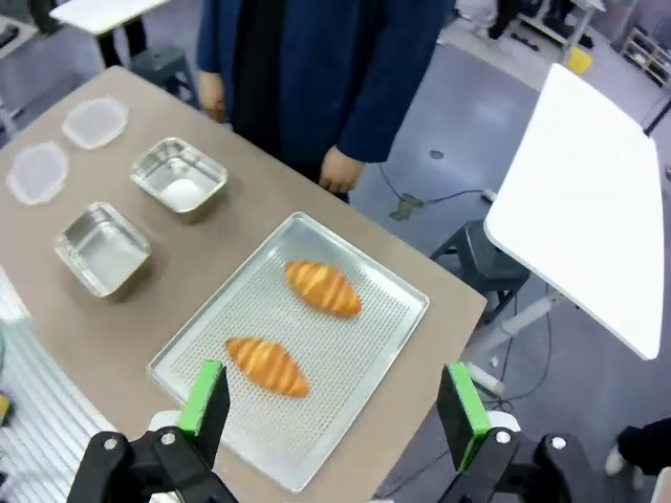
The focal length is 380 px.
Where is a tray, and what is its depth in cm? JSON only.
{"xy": [368, 362], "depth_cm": 61.0}
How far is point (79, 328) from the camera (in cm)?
55.6
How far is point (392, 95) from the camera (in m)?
0.629
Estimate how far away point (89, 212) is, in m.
0.613
